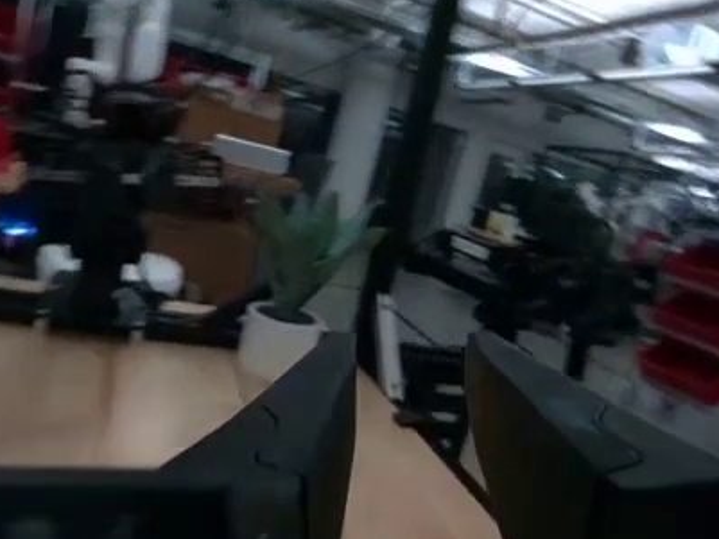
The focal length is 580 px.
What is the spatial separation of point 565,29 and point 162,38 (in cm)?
391.4

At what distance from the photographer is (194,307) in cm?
89.2

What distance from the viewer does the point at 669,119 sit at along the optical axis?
4943mm

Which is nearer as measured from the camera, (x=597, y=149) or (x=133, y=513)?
(x=133, y=513)

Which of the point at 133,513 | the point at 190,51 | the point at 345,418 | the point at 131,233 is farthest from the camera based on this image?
the point at 190,51

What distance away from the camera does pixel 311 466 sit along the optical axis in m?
0.062

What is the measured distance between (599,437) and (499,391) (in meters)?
0.022

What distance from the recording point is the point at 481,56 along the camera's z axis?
5.227 metres

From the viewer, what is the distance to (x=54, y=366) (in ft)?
1.987

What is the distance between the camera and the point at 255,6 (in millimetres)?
4683

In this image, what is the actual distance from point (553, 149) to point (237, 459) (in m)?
5.613

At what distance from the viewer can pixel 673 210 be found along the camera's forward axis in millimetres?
4607

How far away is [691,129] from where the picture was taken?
4814mm

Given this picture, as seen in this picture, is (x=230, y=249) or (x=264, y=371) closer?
(x=264, y=371)

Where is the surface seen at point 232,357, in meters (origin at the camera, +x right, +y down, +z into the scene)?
(-0.165, 0.114, 0.759)

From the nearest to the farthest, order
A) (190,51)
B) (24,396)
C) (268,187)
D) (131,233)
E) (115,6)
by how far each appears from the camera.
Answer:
(24,396) → (131,233) → (115,6) → (268,187) → (190,51)

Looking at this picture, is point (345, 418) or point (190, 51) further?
point (190, 51)

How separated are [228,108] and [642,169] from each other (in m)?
3.826

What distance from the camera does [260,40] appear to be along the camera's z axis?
4.734 meters

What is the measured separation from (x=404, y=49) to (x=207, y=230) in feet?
10.990

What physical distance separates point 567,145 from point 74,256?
5.157 meters

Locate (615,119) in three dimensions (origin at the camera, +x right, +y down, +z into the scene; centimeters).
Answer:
(226.2, -132.9, 506.0)

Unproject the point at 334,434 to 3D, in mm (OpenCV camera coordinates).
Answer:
(-3, 22, 77)
